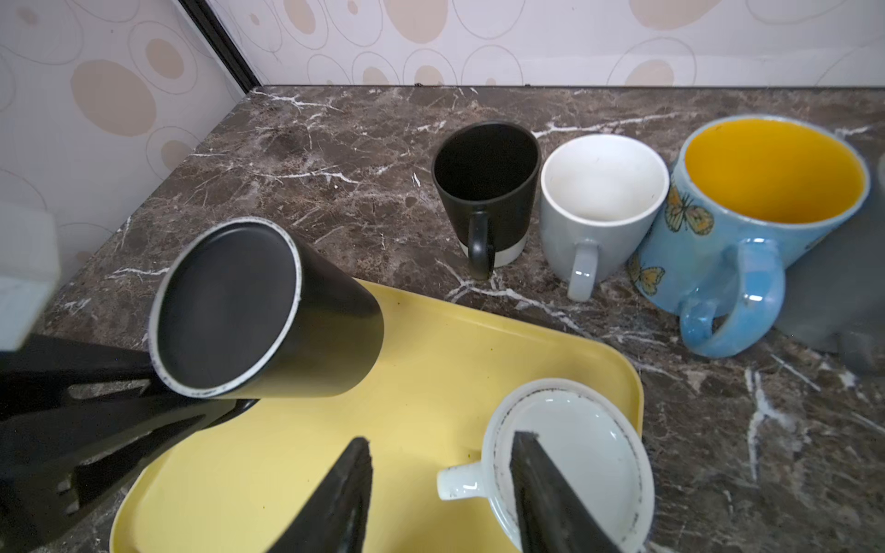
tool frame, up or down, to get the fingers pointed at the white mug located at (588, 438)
down

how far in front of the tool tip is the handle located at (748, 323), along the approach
about 7.2 centimetres

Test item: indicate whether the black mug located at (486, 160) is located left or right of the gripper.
right

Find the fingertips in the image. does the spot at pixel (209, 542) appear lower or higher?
lower

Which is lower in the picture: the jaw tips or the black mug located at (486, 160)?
the jaw tips

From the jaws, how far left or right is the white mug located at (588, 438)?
right: 7.6 centimetres

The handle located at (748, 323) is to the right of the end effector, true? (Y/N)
Y

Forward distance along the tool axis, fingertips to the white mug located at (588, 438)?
about 4.3 centimetres

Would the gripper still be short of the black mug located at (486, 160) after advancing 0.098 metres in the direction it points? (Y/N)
Y

